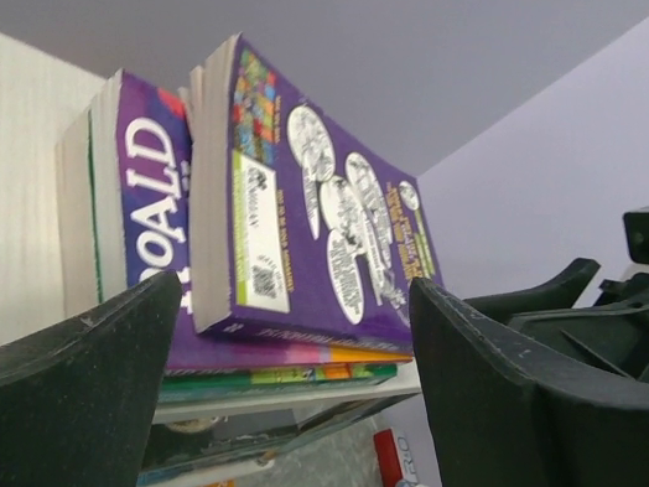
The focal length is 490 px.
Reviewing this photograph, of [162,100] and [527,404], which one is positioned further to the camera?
[162,100]

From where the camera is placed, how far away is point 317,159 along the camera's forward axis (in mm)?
265

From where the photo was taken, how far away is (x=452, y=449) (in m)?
0.11

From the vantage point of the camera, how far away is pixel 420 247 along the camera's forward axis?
335mm

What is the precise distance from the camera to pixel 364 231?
0.28m

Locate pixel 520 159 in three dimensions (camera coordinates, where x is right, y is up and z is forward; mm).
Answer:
(348, 150, 862)

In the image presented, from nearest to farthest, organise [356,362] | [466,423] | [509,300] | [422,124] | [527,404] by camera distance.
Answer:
[527,404] < [466,423] < [356,362] < [509,300] < [422,124]

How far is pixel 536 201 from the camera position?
0.84 metres

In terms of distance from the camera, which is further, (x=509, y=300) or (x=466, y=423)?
(x=509, y=300)

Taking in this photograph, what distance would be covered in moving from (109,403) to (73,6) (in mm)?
461

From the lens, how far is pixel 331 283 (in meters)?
0.23

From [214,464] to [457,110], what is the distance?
64.8cm

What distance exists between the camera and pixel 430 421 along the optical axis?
0.415 feet

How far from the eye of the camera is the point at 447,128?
33.74 inches

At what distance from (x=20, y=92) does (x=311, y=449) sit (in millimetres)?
657

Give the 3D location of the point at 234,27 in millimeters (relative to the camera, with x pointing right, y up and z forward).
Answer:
(-99, 238, 523)

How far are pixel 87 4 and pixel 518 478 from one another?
0.51 metres

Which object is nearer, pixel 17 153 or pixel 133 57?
pixel 17 153

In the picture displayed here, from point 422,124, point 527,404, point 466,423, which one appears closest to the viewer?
point 527,404

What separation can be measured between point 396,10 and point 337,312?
1.567 feet

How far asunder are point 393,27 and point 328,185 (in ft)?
1.39

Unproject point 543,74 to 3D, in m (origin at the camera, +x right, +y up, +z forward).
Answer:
(0.366, 0.282, 0.806)

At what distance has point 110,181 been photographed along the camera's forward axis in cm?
18.9
